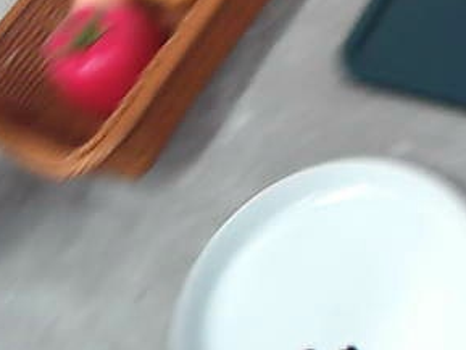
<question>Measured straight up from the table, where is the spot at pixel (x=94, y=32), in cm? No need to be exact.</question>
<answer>8 cm</answer>
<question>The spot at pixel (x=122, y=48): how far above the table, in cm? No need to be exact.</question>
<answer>6 cm</answer>
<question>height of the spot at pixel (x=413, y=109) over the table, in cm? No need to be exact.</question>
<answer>0 cm</answer>
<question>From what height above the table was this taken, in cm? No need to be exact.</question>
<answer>34 cm</answer>
